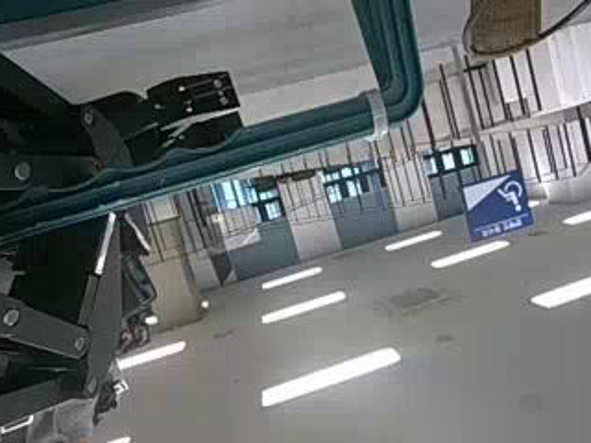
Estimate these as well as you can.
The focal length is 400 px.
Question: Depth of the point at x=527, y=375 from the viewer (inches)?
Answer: approximately 103 inches

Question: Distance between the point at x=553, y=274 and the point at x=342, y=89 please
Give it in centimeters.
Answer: approximately 277 centimeters

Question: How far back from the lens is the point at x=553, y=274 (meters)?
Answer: approximately 3.82 meters

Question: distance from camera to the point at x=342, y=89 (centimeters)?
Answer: approximately 367 centimeters

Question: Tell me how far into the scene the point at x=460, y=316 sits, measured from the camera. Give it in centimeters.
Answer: approximately 365 centimeters

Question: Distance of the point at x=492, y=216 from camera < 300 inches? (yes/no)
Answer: yes

